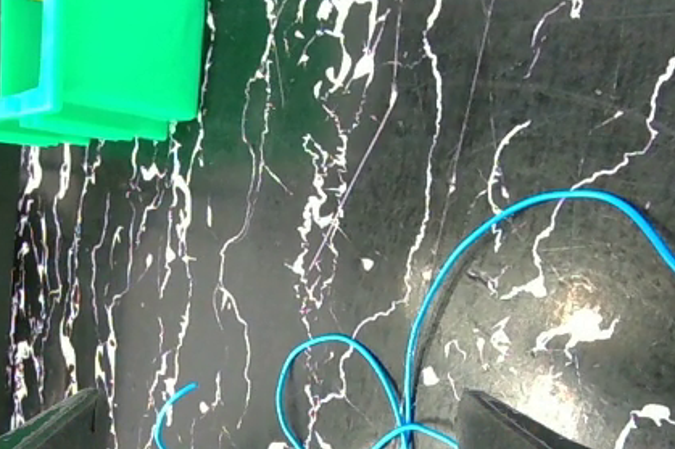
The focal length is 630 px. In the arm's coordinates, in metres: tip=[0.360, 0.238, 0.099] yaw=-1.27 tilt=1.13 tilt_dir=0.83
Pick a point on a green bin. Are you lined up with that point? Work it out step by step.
Green bin: at (100, 57)
Where the gripper would land, going straight down: (473, 381)
Error right in the picture ≈ -0.133 m
Error up in the picture ≈ 0.134 m
Picture right, in the arm's axes = (cos(yaw), sin(yaw)) = (cos(-1.27), sin(-1.27)) = (0.296, -0.955)
Picture up, in the arm's axes = (-sin(yaw), cos(yaw)) = (0.955, 0.296)
Move = error right · picture right + error up · picture up = -0.133 · (0.296, -0.955) + 0.134 · (0.955, 0.296) = (0.089, 0.167) m
New position = tip + move = (0.360, 0.238) + (0.089, 0.167) = (0.449, 0.405) m
Distance to move = √(0.089² + 0.167²) = 0.189 m
Lined up (within 0.02 m)? 0.189 ≥ 0.02, so no
